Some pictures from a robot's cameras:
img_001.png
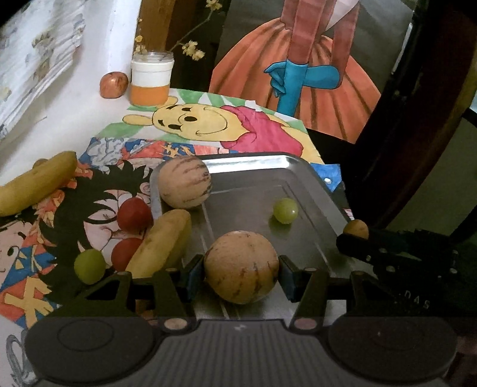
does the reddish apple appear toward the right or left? Left
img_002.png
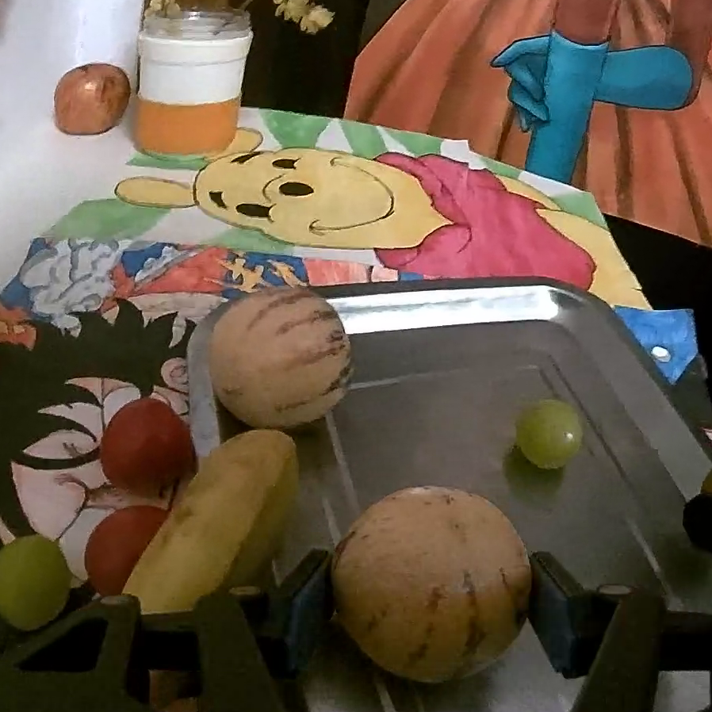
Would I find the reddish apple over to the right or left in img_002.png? Left
